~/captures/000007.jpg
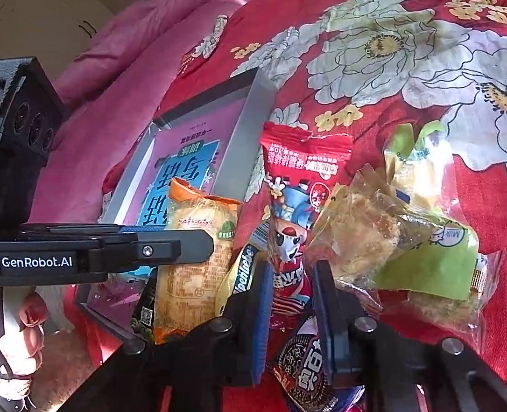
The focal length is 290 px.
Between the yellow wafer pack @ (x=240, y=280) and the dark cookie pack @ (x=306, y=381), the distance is 7.2 cm.
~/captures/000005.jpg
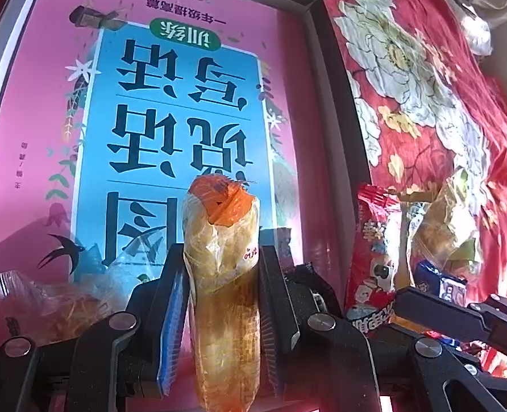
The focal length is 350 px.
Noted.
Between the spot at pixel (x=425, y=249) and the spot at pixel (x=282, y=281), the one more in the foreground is the spot at pixel (x=282, y=281).
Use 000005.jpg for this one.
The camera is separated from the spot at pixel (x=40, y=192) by 14.4 cm.
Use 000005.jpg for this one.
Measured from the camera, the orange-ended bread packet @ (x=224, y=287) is 10.6 cm away.
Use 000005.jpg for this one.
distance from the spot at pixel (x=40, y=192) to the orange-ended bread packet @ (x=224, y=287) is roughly 10.3 cm
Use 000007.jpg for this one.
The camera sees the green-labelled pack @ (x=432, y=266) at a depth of 10.4 cm.
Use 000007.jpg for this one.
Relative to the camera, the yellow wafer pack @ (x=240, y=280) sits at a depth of 16.8 cm.
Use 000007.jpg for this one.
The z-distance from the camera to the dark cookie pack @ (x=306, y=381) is 11.8 cm.
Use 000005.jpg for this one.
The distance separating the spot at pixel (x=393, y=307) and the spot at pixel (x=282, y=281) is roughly 10.7 cm.
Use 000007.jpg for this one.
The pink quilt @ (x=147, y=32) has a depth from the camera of 70.4 cm.
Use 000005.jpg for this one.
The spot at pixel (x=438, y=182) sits 30.3 cm from the camera.
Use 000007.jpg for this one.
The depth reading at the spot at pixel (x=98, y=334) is 29.5 cm.
